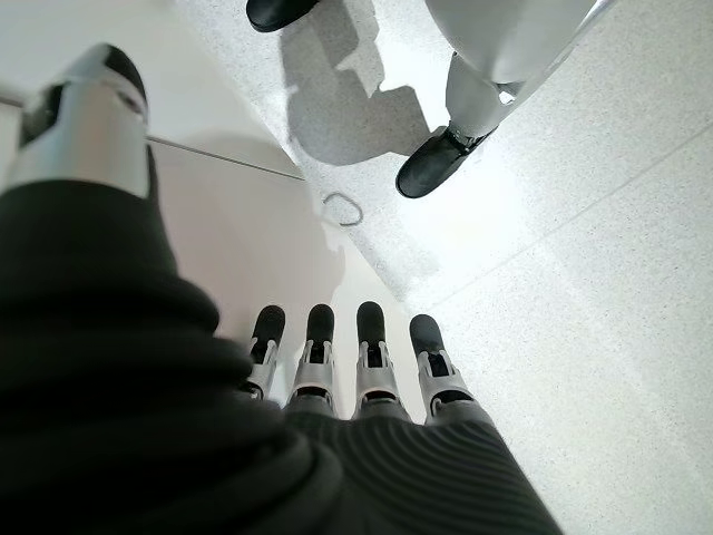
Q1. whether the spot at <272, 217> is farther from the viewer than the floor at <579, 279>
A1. no

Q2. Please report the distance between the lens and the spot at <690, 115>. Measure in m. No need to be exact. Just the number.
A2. 0.52

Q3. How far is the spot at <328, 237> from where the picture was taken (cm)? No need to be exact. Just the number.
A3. 40

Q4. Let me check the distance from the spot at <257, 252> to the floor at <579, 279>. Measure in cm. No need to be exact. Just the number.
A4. 57

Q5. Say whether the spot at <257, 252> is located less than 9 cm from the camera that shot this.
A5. no

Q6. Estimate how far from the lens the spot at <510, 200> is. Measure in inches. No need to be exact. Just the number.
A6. 22

